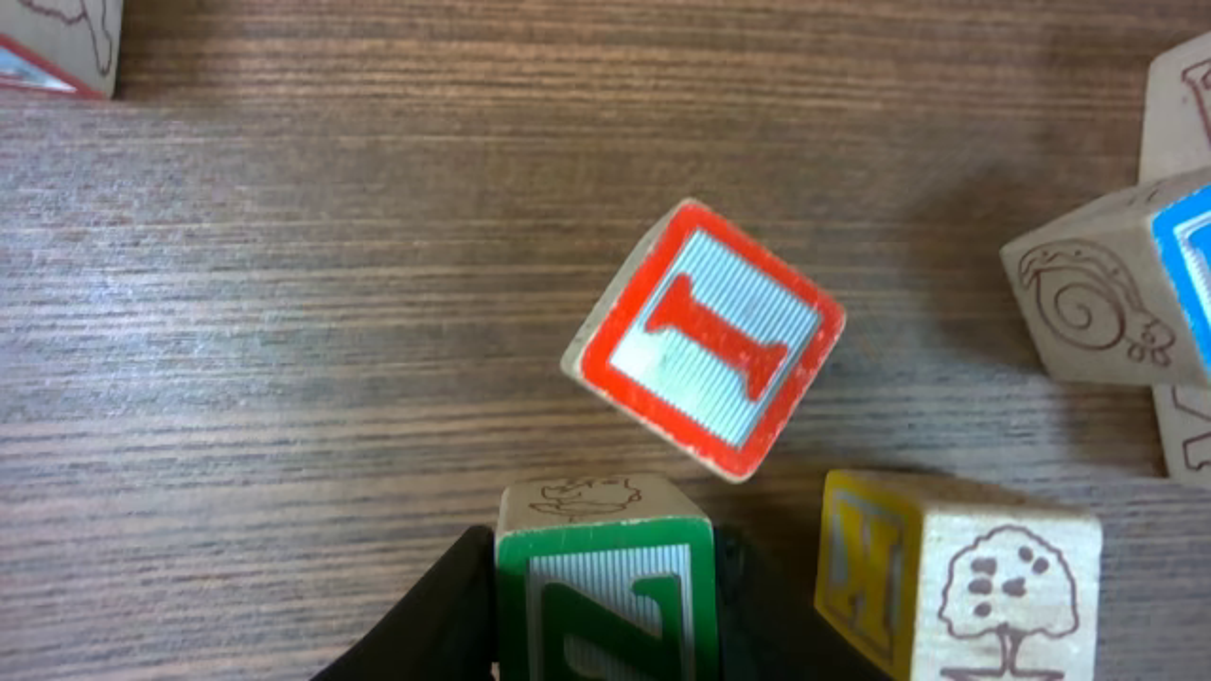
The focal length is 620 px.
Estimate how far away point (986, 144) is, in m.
0.126
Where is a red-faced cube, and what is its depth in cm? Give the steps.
Pixel: (704, 341)
Endpoints: (650, 426), (767, 250)
Apparent size = sqrt((767 - 650)**2 + (426 - 250)**2) = 211 px
Physical size ~ 3.0 cm
Depth = focal length * physical size / apparent size = 620 * 3.0 / 211 = 8.8 cm
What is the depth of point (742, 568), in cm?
7.7
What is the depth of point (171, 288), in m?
0.107
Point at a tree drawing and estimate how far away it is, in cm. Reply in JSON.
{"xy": [1011, 585], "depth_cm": 9.1}
